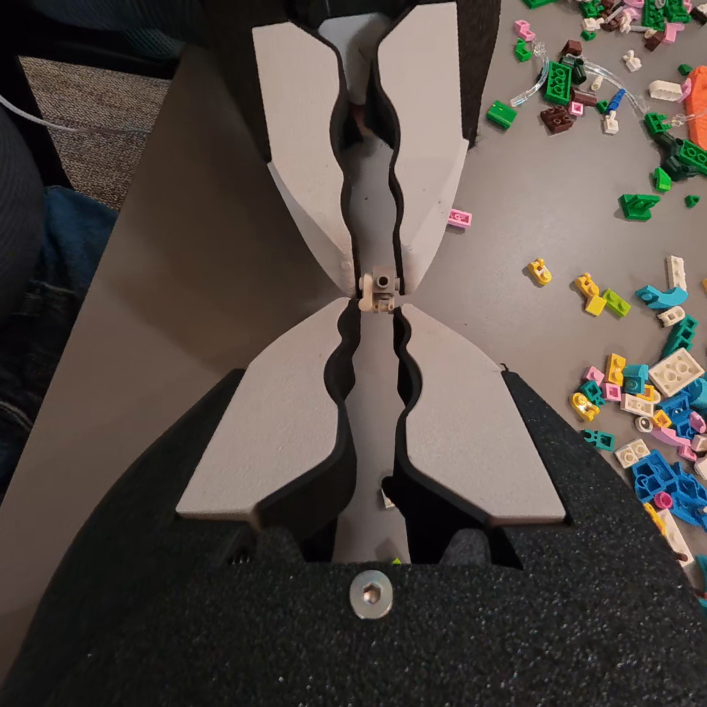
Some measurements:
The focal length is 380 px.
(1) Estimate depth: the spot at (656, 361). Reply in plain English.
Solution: Maybe 19.7 centimeters.
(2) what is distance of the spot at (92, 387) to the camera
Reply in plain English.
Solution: The spot at (92, 387) sits about 16.3 centimeters away.
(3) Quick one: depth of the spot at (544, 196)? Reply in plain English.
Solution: Depth: 21.7 centimeters.
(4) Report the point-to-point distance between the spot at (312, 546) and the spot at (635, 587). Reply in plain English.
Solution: That's roughly 12.7 centimeters.
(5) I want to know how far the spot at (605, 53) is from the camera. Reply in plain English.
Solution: That's 25.5 centimeters.
